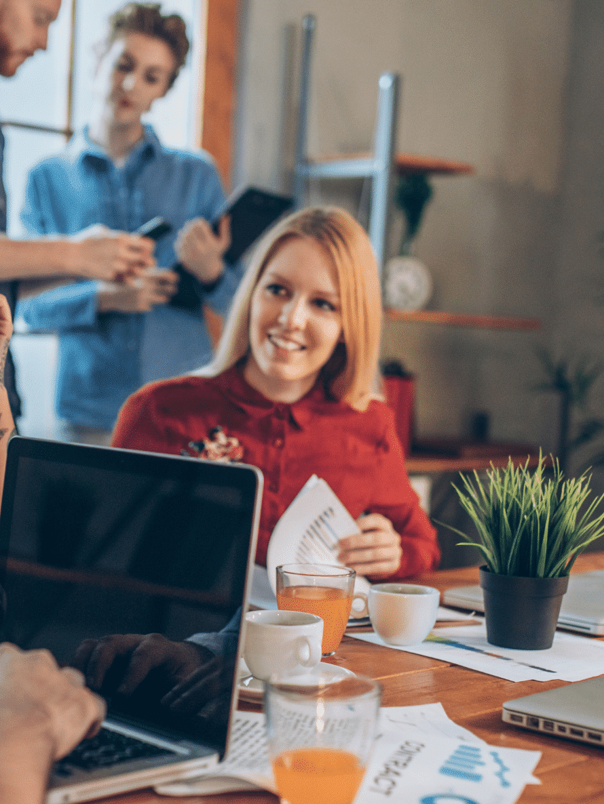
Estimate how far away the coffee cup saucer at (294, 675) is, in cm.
102.0
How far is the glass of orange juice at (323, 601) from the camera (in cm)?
116.4
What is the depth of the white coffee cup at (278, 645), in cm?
105.0
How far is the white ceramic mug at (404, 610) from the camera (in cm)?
123.7
